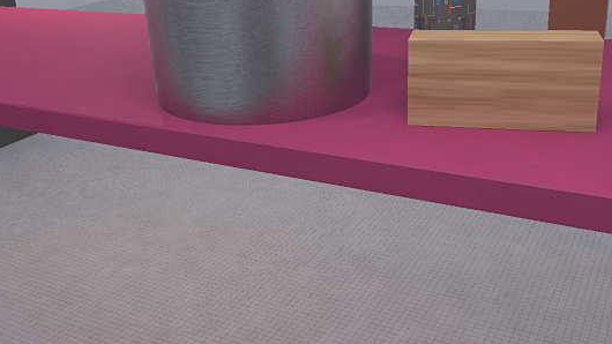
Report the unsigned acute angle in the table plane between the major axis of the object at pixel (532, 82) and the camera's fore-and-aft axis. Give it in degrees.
around 75 deg
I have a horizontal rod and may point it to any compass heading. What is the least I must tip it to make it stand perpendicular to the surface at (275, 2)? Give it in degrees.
around 0 deg
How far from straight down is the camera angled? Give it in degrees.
around 67 deg
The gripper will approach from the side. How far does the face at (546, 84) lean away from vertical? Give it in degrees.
around 0 deg
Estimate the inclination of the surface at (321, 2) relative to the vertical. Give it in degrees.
around 0 deg
